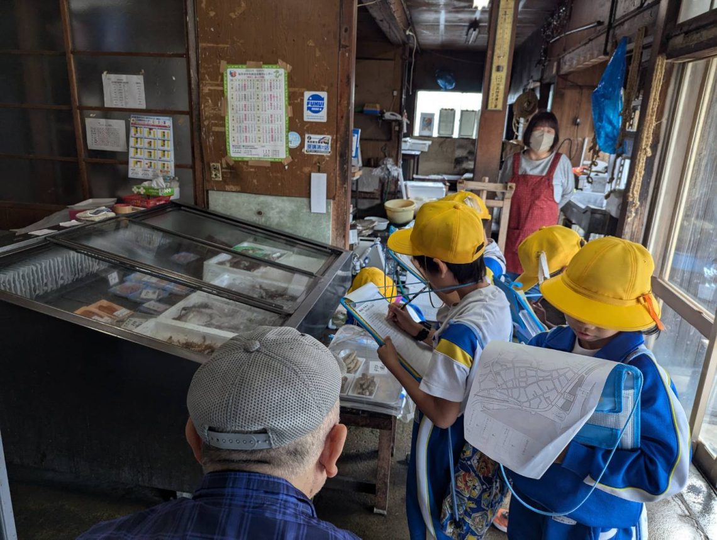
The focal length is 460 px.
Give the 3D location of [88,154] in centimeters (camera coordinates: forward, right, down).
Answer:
(428, -249, -106)

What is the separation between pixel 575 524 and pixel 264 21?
12.4ft

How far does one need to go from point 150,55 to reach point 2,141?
1743mm

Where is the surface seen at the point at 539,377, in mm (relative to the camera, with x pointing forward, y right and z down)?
(1310, 512, 304)

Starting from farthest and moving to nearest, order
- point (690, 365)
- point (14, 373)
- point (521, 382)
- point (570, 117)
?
point (570, 117), point (690, 365), point (14, 373), point (521, 382)

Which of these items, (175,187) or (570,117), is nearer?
(175,187)

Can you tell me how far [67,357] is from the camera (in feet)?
7.39

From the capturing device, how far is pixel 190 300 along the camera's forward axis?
104 inches

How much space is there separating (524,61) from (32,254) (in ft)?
36.8

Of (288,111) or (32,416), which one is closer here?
(32,416)

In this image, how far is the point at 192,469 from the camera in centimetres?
238

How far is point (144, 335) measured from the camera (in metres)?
2.22

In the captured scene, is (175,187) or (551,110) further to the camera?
(551,110)

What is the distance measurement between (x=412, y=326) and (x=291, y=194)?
224cm

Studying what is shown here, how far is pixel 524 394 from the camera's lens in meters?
1.32

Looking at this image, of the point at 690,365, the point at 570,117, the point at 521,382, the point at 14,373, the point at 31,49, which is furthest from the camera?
the point at 570,117

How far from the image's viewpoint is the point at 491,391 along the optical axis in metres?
1.38

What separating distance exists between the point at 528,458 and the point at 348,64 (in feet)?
10.6

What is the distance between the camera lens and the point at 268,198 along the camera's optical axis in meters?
4.10

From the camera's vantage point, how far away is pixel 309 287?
305cm

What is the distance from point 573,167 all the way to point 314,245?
6.30 meters

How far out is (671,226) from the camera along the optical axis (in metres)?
3.76

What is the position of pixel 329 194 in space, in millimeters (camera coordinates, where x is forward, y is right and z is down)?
(3994, -246, -652)
